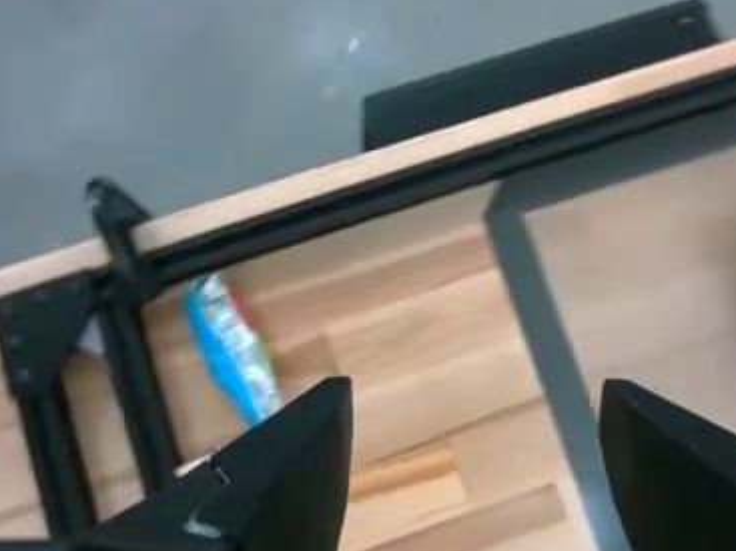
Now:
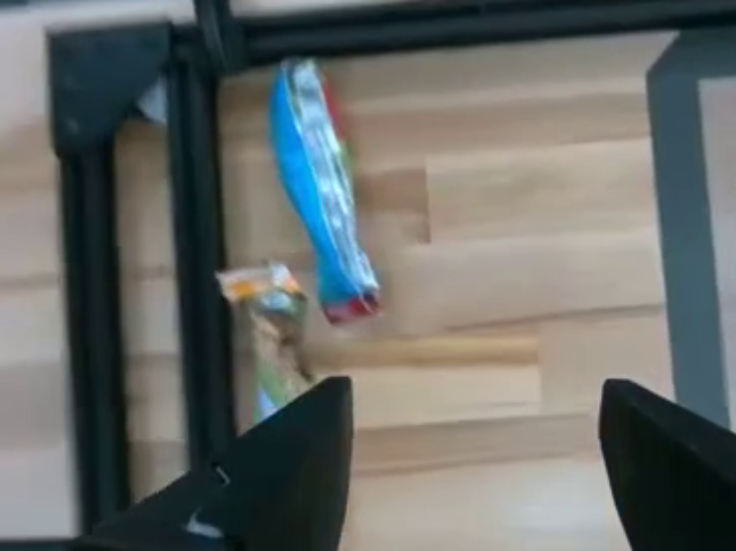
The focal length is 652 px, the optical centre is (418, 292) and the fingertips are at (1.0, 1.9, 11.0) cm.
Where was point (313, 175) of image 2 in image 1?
[238, 367]
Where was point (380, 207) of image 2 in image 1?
[297, 375]
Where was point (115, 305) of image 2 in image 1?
[92, 516]
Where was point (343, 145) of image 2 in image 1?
[256, 334]
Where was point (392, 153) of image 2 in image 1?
[297, 329]
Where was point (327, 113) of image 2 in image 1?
[237, 312]
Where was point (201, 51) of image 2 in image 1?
[120, 287]
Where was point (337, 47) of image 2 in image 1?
[234, 257]
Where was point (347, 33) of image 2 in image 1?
[240, 243]
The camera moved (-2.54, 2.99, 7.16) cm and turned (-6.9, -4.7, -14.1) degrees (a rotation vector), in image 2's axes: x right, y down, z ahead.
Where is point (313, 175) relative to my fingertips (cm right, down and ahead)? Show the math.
Same point in image 1: (238, 367)
Lens distortion: small
Without the rotation = (238, 367) rotated by (6.9, 4.7, 14.1) degrees = (291, 250)
Parallax in y = 250 - 175 = 75 px
Pixels from centre = 250 - 292 = -42 px
Depth = (focal length * move down - pixels from centre * move ahead) / parallax = (652 * 2.99 - (-42) * 7.16) / 75 = (1949.48 - (-300.72)) / 75 = 2250.2 / 75 = 30.0 cm
Right of the camera = (x - centre x) * depth / focal length = (313 - 418) * 30.0 / 652 = -4.8 cm
Down from the camera = (y - centre y) * depth / focal length = (175 - 292) * 30.0 / 652 = -5.4 cm
Offset = (right, down, depth) - fingertips = (-4.8, -5.4, 30.0) - (1.0, 1.9, 11.0) = (-5.8, -7.3, 19.0) cm
Would closing now pinch that exact spot? no
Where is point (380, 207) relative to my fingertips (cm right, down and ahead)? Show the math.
Same point in image 1: (297, 375)
Lens distortion: small
Without the rotation = (297, 375) rotated by (6.9, 4.7, 14.1) degrees = (345, 271)
Parallax in y = 271 - 207 = 64 px
Pixels from centre = 271 - 292 = -21 px
Depth = (focal length * move down - pixels from centre * move ahead) / parallax = (652 * 2.99 - (-21) * 7.16) / 64 = (1949.48 - (-150.36)) / 64 = 2099.84 / 64 = 32.8 cm
Right of the camera = (x - centre x) * depth / focal length = (380 - 418) * 32.8 / 652 = -1.9 cm
Down from the camera = (y - centre y) * depth / focal length = (207 - 292) * 32.8 / 652 = -4.3 cm
Offset = (right, down, depth) - fingertips = (-1.9, -4.3, 32.8) - (1.0, 1.9, 11.0) = (-2.9, -6.2, 21.8) cm
Would closing now pinch that exact spot? no
